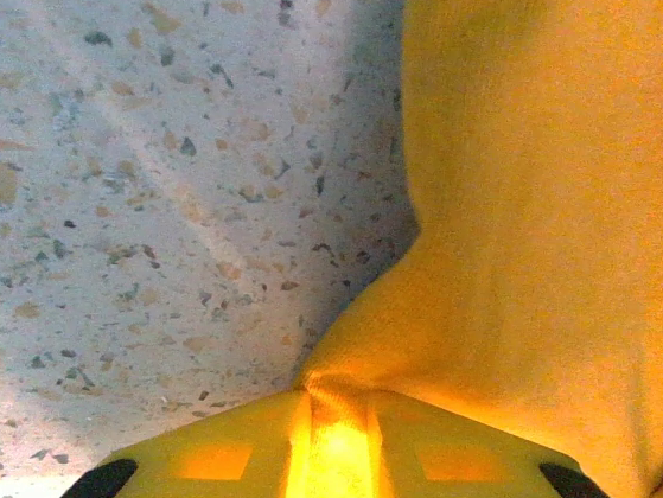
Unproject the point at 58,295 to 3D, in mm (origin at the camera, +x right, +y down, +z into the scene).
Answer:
(-41, 7, 69)

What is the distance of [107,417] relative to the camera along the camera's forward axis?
0.265 ft

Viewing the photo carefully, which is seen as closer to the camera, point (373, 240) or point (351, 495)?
point (373, 240)

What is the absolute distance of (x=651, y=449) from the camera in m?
0.12

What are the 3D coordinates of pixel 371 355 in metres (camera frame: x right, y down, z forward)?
(0.007, 0.019, 0.084)

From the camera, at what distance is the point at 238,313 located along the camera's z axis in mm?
79

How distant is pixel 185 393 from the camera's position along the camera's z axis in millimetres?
83

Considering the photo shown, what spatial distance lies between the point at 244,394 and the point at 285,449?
22 mm

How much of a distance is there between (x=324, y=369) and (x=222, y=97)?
5.0 cm

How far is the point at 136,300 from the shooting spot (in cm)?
7.3

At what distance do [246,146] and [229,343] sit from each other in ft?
0.11

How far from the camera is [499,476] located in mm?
61

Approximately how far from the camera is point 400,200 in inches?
3.10

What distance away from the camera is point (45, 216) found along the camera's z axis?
0.06m

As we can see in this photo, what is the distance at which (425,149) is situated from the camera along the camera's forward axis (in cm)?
7.4

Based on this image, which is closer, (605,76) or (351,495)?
(605,76)

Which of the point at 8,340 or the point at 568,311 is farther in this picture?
the point at 568,311

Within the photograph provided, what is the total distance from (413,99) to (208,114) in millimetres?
31

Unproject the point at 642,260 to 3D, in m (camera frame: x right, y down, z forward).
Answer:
(0.061, 0.002, 0.091)

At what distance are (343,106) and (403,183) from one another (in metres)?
0.02

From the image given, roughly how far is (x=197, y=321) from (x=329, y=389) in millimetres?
28
